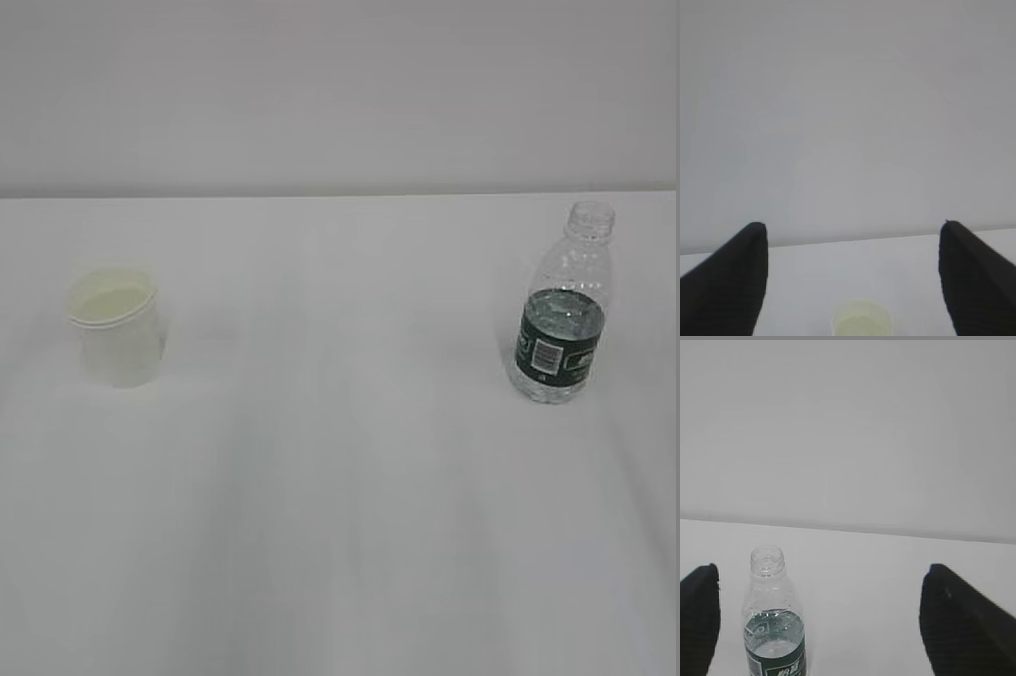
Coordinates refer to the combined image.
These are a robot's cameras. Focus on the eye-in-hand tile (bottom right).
The distance from pixel x=719, y=480 to the bottle @ x=774, y=625 is 376 mm.
The vector from pixel x=740, y=365 to pixel x=914, y=497 has a length of 336 mm.
The straight-line distance between pixel x=999, y=539 and pixel x=834, y=651 is 364 mm.
The camera is separated from pixel x=914, y=497 by 643 mm.
The distance between the lens and the bottle @ x=774, y=625 is 348 mm.
From where the picture was taken, pixel x=999, y=539 is about 677 mm away.
